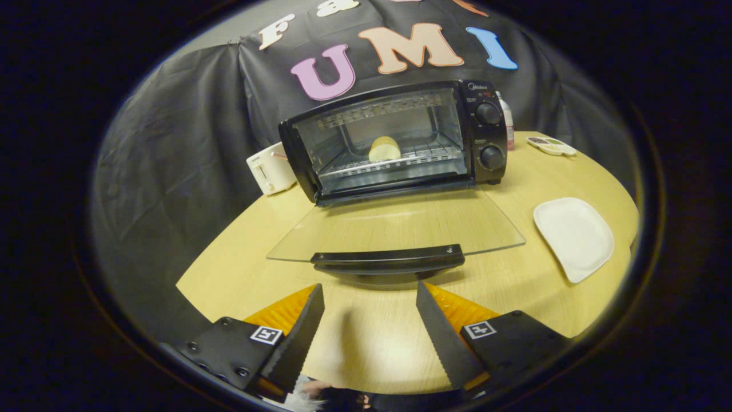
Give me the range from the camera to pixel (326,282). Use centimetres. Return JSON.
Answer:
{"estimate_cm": 21.5}
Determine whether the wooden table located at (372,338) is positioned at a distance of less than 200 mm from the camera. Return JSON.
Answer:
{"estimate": true}
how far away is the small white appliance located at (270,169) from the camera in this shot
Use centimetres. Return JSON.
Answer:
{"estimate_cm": 52.5}
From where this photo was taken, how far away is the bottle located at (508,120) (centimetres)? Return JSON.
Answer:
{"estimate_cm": 33.8}
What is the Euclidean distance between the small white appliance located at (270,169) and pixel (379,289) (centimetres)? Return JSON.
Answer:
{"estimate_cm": 53.7}
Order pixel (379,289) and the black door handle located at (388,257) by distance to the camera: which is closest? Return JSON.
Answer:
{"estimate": "black door handle located at (388,257)"}
